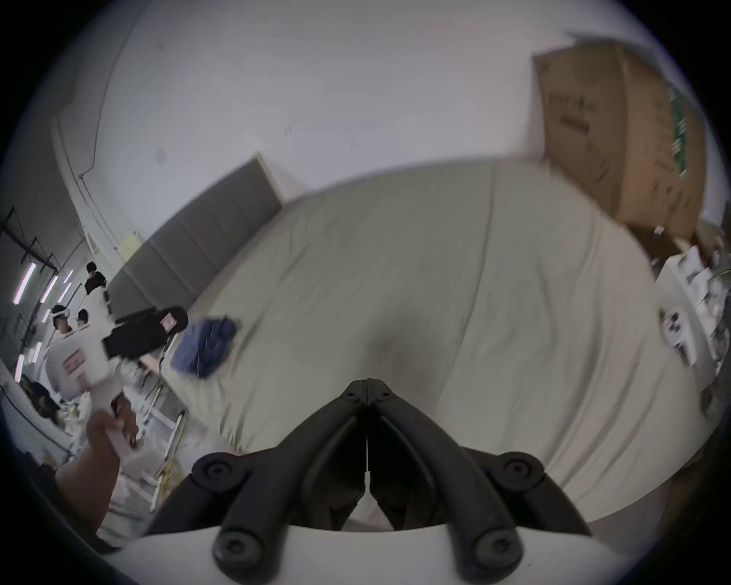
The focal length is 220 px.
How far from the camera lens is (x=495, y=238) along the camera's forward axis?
42.1 centimetres

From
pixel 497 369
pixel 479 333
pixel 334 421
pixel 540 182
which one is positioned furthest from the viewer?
pixel 540 182

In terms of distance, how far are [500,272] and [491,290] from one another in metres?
0.049

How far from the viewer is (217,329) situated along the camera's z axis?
0.458m

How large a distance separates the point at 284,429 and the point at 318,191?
1212 millimetres

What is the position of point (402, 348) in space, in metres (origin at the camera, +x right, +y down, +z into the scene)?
(0.057, 0.087, 0.327)

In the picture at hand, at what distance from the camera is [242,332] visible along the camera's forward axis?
491mm

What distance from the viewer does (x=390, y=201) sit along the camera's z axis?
714 millimetres

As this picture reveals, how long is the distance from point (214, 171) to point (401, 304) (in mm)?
1711

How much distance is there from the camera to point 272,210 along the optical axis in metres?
1.152

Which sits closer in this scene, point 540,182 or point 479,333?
point 479,333

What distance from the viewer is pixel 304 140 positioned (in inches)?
37.38

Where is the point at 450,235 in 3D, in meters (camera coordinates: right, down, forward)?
(0.202, -0.136, 0.476)

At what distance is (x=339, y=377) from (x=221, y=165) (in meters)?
1.649

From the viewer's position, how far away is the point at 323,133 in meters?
0.905

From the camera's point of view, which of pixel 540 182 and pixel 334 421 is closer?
pixel 334 421

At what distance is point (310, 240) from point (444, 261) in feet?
1.522

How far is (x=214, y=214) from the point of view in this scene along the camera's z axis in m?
0.821

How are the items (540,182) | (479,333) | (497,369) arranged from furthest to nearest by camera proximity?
1. (540,182)
2. (479,333)
3. (497,369)

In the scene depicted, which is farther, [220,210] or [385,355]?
[220,210]

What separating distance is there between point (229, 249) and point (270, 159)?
2.036 ft

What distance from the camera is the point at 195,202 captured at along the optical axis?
0.721 m

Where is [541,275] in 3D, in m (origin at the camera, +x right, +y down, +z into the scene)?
(0.328, -0.033, 0.317)
